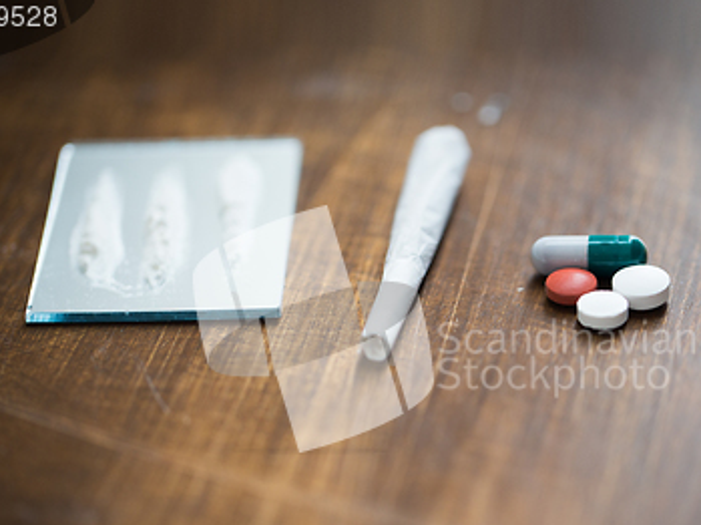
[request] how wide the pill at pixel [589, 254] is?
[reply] It's about 0.006 metres across.
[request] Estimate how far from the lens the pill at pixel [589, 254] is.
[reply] Looks like 0.224 metres.
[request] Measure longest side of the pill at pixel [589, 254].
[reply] Looks like 0.021 metres.
